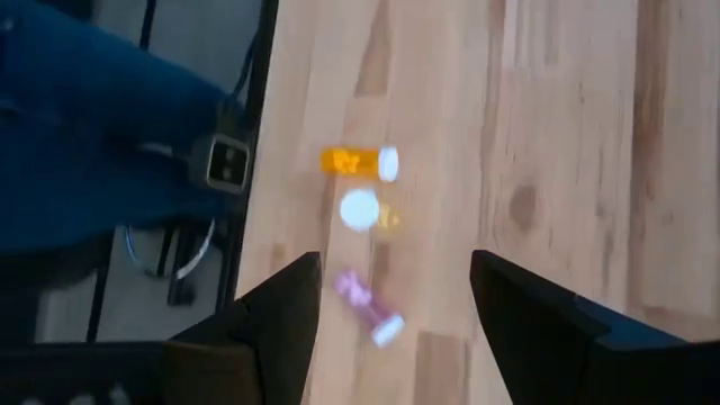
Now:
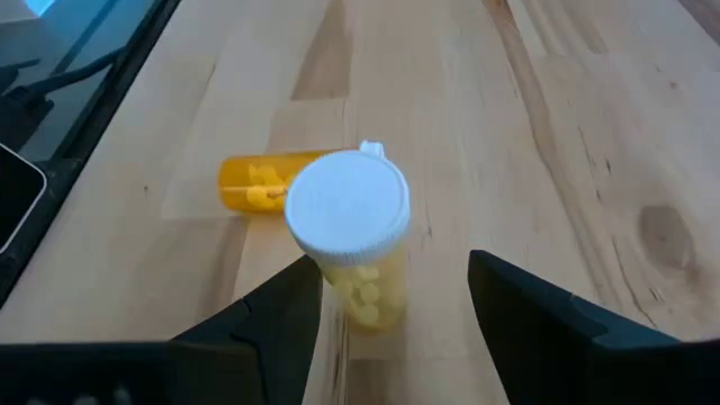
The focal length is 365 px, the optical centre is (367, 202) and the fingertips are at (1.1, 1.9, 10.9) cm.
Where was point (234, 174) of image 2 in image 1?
[327, 156]
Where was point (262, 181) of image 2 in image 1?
[340, 158]
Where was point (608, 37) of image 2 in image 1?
[563, 48]
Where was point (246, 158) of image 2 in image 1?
[332, 146]
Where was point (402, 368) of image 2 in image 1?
[396, 246]
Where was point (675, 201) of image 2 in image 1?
[537, 185]
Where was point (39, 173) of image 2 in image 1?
[246, 152]
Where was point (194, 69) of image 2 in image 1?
[299, 61]
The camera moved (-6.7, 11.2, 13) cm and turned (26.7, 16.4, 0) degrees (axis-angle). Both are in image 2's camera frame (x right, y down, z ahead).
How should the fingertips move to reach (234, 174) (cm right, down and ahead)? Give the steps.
Match in image 1: (327, 156)
Lens distortion: small
Without the rotation = (327, 156) rotated by (-26.7, -16.4, 0) degrees = (207, 336)
Disparity in y = 336 - 174 = 162 px
Pixels from centre = 336 - 202 = 134 px
Depth = (focal length · move down - pixels from centre · move ahead) / disparity = (365 · 11.2 - 134 · 13) / 162 = (4088 - 1742) / 162 = 2346 / 162 = 14.5 cm
Right of the camera = (x - centre x) · depth / focal length = (234 - 367) · 14.5 / 365 = -5.3 cm
Down from the camera = (y - centre y) · depth / focal length = (174 - 202) · 14.5 / 365 = -1.1 cm
Offset = (right, down, depth) - fingertips = (-5.3, -1.1, 14.5) - (1.1, 1.9, 10.9) = (-6.4, -3.0, 3.6) cm
Between the fingers? no
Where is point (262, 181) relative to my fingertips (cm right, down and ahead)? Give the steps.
Match in image 1: (340, 158)
Lens distortion: small
Without the rotation = (340, 158) rotated by (-26.7, -16.4, 0) degrees = (223, 338)
Disparity in y = 338 - 181 = 157 px
Pixels from centre = 338 - 202 = 136 px
Depth = (focal length · move down - pixels from centre · move ahead) / disparity = (365 · 11.2 - 136 · 13) / 157 = (4088 - 1768) / 157 = 2320 / 157 = 14.8 cm
Right of the camera = (x - centre x) · depth / focal length = (262 - 367) · 14.8 / 365 = -4.3 cm
Down from the camera = (y - centre y) · depth / focal length = (181 - 202) · 14.8 / 365 = -0.9 cm
Offset = (right, down, depth) - fingertips = (-4.3, -0.9, 14.8) - (1.1, 1.9, 10.9) = (-5.4, -2.8, 3.9) cm
Between the fingers? no
